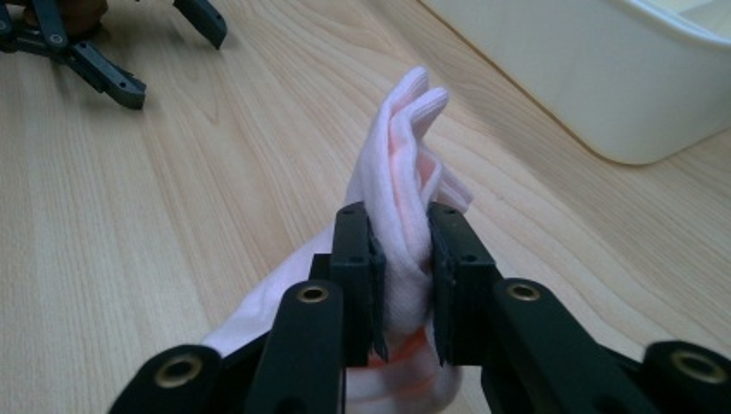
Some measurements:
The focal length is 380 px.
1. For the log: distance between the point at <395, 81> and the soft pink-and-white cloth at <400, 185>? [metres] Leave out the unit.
0.177
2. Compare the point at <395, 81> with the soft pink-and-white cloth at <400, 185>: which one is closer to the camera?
soft pink-and-white cloth at <400, 185>
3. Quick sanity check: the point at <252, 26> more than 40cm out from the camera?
no
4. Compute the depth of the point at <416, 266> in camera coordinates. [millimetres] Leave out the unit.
85
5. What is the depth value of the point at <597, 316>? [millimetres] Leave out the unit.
158
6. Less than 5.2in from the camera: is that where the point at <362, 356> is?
yes
